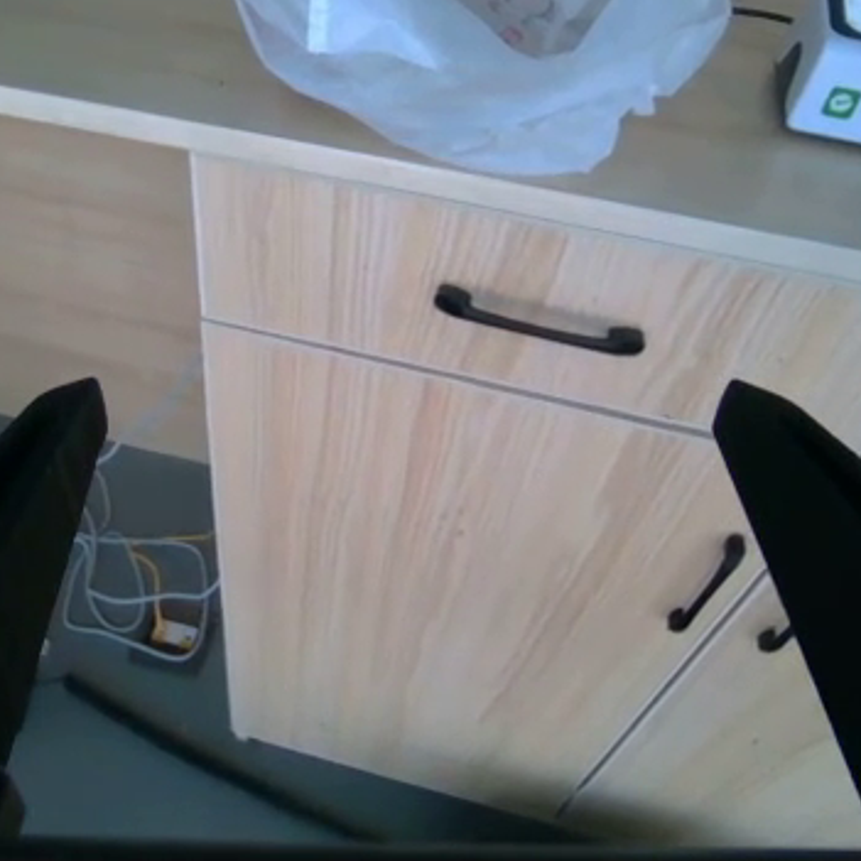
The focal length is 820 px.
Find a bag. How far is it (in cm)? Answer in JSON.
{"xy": [496, 69], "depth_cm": 38.5}
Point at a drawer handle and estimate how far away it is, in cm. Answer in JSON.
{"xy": [621, 344], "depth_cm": 49.0}
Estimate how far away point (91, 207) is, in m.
1.11
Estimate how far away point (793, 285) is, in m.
0.45
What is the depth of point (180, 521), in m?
1.38
